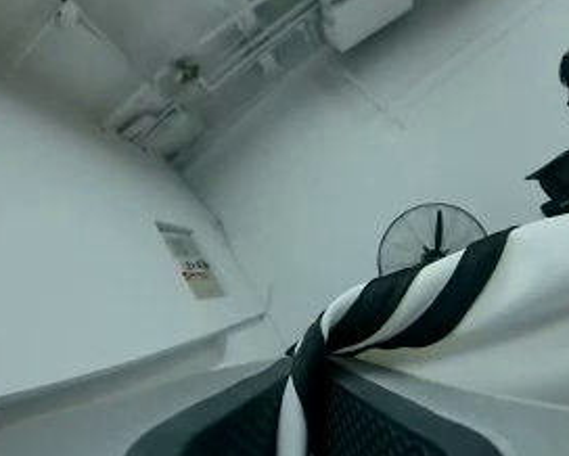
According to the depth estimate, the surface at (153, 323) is 135 cm from the camera.
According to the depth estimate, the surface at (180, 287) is 172 cm from the camera.
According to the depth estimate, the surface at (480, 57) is 249 cm from the camera.
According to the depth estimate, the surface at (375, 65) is 273 cm from the camera.
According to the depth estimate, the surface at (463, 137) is 245 cm from the camera.
